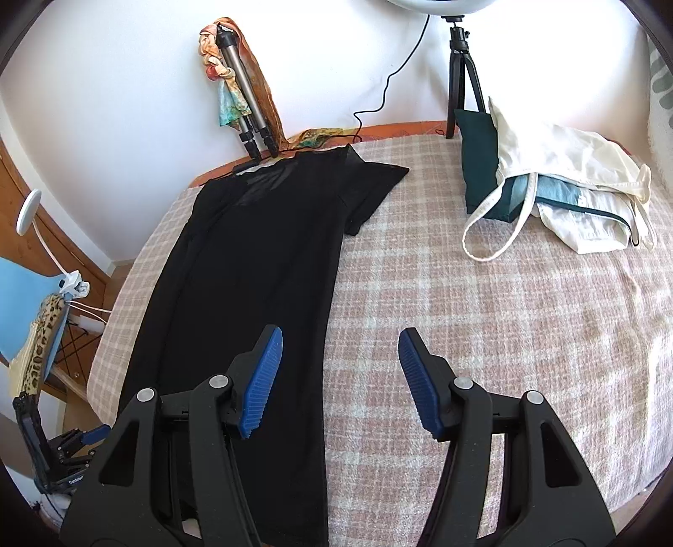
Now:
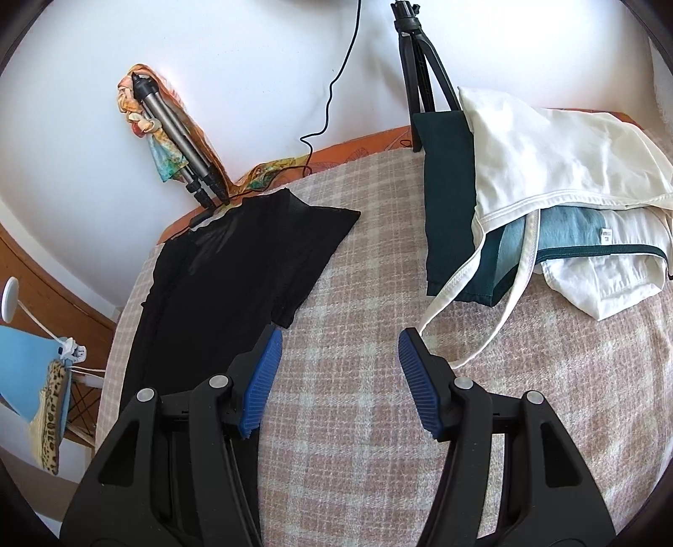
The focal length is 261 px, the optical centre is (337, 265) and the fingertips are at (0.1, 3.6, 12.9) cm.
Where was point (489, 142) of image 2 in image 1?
[508, 132]
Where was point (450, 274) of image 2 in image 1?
[482, 200]
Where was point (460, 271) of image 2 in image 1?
[489, 197]
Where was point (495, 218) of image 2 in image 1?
[511, 171]
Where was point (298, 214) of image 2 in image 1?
[354, 167]
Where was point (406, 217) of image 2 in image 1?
[444, 177]
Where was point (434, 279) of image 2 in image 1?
[471, 203]
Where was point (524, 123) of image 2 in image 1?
[532, 127]
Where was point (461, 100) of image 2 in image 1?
[489, 106]
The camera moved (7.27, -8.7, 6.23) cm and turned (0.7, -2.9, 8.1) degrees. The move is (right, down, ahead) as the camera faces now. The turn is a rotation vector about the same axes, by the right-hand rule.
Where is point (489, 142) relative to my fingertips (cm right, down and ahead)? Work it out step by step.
In image 1: (508, 132)
Lens distortion: too large to triangulate
Depth ≈ 15.2 cm
Right of the camera ≈ 11.2 cm
Down from the camera ≈ -9.1 cm
Offset = (right, down, depth) − fingertips = (11.2, -9.1, 15.2) − (0.1, 3.6, 12.9) = (11.1, -12.7, 2.3) cm
If I closed now, would that point be between the fingertips? no
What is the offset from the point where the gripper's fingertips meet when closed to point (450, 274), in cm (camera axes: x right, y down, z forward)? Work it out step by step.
In image 1: (482, 200)
Lens distortion: too large to triangulate
Depth ≈ 15.3 cm
Right of the camera ≈ 7.1 cm
Down from the camera ≈ 0.6 cm
Offset = (right, down, depth) − fingertips = (7.1, 0.6, 15.3) − (0.1, 3.6, 12.9) = (7.0, -3.0, 2.4) cm
If I closed now, would that point be between the fingertips? no
